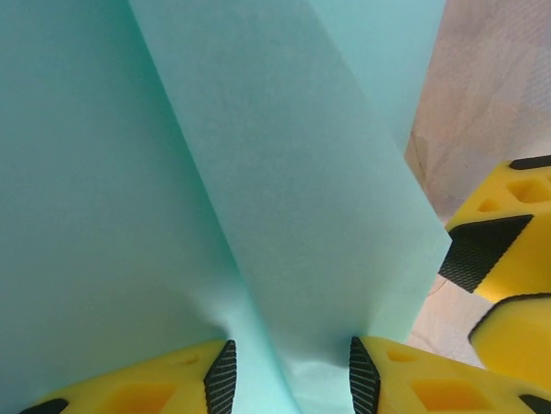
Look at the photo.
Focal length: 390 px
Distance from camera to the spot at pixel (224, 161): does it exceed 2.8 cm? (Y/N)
Y.
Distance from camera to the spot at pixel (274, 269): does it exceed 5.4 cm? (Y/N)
Y.
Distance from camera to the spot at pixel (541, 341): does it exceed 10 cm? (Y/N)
N.
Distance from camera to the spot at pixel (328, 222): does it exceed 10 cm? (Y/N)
N.
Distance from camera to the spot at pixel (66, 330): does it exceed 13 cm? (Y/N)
N.
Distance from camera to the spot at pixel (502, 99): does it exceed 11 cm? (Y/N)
Y.
